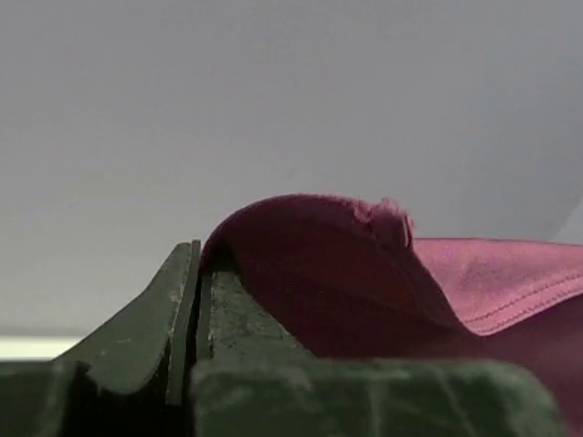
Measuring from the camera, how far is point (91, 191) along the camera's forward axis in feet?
2.08

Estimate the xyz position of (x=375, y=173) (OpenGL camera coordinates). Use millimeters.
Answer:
(102, 57, -733)

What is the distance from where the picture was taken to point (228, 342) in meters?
0.09

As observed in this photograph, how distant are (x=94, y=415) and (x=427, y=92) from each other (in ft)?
2.24

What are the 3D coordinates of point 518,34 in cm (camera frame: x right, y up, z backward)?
(25.2, 20.6, -67.1)

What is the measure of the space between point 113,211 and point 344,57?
31.2 centimetres

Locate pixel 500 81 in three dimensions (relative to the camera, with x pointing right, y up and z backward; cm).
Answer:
(24.3, 16.2, -70.3)

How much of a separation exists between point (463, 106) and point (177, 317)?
2.195ft

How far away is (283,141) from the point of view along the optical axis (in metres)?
0.67

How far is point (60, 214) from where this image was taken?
0.64 metres

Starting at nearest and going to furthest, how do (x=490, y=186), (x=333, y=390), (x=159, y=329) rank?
1. (x=333, y=390)
2. (x=159, y=329)
3. (x=490, y=186)

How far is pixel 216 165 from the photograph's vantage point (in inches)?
26.00

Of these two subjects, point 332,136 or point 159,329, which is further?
point 332,136

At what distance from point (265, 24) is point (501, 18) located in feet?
0.87

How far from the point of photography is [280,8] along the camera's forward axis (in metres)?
0.57

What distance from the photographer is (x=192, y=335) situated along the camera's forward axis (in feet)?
0.31

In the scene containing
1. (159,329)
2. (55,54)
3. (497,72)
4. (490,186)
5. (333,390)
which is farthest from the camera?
(490,186)

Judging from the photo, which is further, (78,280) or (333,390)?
(78,280)

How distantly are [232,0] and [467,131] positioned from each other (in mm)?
342

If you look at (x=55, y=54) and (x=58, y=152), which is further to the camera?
(x=58, y=152)

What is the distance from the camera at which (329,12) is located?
590 millimetres

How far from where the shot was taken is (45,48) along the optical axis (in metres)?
0.53

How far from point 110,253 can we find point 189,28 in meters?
0.29
